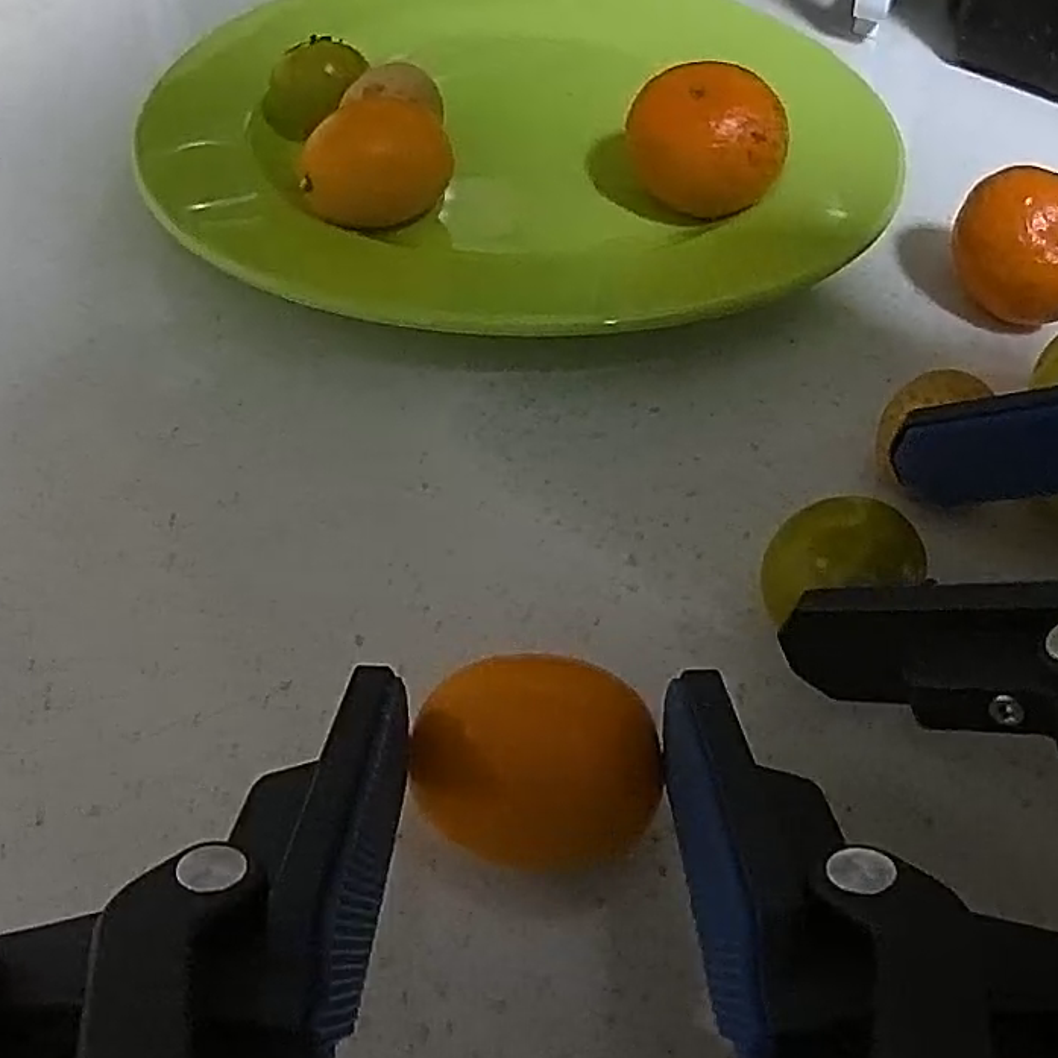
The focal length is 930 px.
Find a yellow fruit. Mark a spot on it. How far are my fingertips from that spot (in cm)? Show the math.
Where the fingertips would meet: pixel (533, 702), depth ≈ 13.1 cm
Yellow fruit: pixel (380, 158), depth ≈ 20.7 cm
Forward = object depth − fingertip depth = 20.7 − 13.1 = 7.6 cm
Right of the fingertips ≈ -3.6 cm
Down from the fingertips ≈ -10.4 cm
Total distance = √(forward² + right² + down²) = √(7.6² + (-3.6)² + (-10.4)²) = 13.4 cm
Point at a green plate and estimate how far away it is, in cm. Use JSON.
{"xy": [541, 234], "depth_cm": 22.6}
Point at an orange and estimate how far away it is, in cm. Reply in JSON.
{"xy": [532, 755], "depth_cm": 11.6}
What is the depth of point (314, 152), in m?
0.21
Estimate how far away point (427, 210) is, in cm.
22.6
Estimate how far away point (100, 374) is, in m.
0.20
